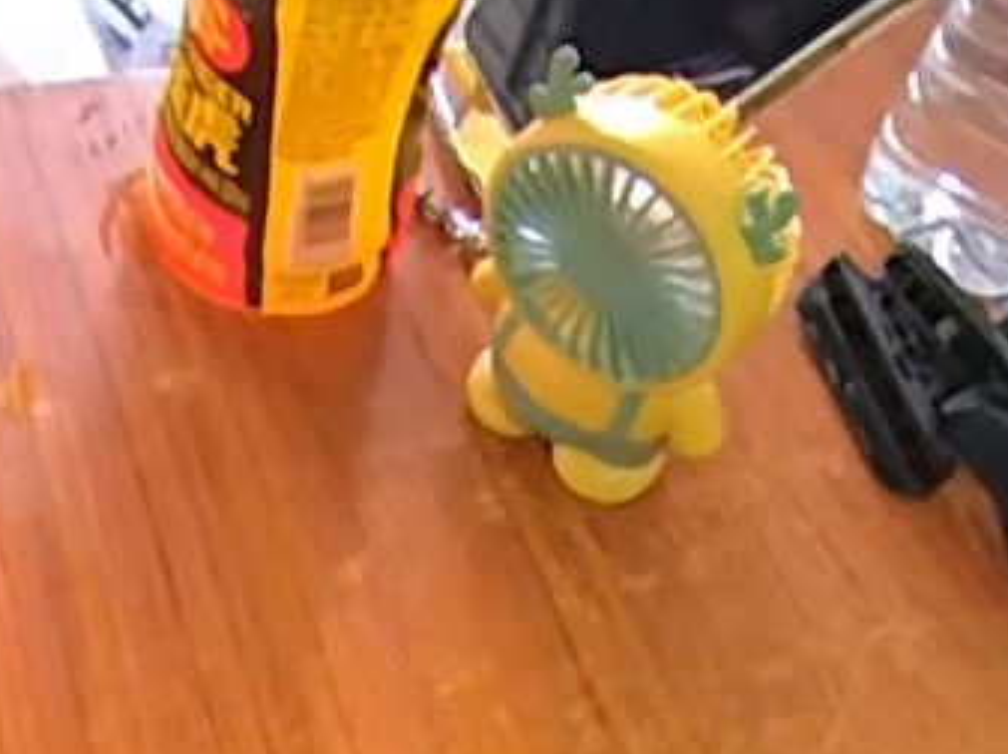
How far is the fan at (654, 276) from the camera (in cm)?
39.2
